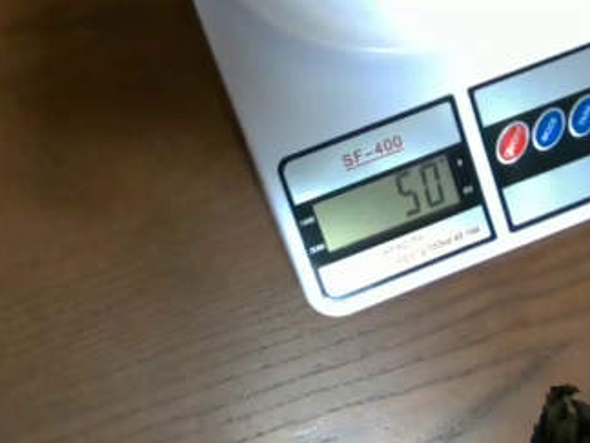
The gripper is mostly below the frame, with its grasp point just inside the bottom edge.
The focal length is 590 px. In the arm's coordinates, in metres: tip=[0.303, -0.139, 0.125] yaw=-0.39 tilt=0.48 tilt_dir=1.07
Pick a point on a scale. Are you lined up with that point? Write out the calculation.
Scale: pixel (277, 59)
Going straight down, the gripper lands at: (239, 317)
Offset right in the image ≈ 0.010 m
Offset up in the image ≈ 0.093 m
Image right, in the arm's axes = (cos(yaw), sin(yaw)) = (cos(-0.39), sin(-0.39)) = (0.925, -0.380)
Image up, in the arm's axes = (-sin(yaw), cos(yaw)) = (0.380, 0.925)
Move = offset right × image right + offset up × image up = 0.010 × (0.925, -0.380) + 0.093 × (0.380, 0.925) = (0.045, 0.082) m
Goal = tip + move = (0.303, -0.139) + (0.045, 0.082) = (0.348, -0.057) m
Distance to move = √(0.045² + 0.082²) = 0.094 m
Lined up (within 0.02 m)? 0.094 ≥ 0.02, so no
